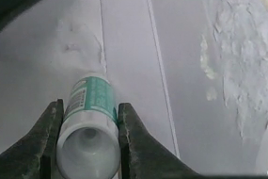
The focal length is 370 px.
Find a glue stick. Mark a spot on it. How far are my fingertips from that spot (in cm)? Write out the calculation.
Where the fingertips would meet: pixel (96, 112), depth ~ 14.9 cm
Glue stick: pixel (87, 152), depth ~ 11.5 cm
Ahead = object depth - fingertip depth = 11.5 - 14.9 = -3.4 cm
Right of the fingertips ~ -0.1 cm
Down from the fingertips ~ 0.8 cm
Total distance = sqrt(ahead**2 + right**2 + down**2) = sqrt((-3.4)**2 + (-0.1)**2 + 0.8**2) = 3.5 cm
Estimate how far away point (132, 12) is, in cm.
18.1
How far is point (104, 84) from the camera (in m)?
0.156
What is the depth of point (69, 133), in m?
0.111
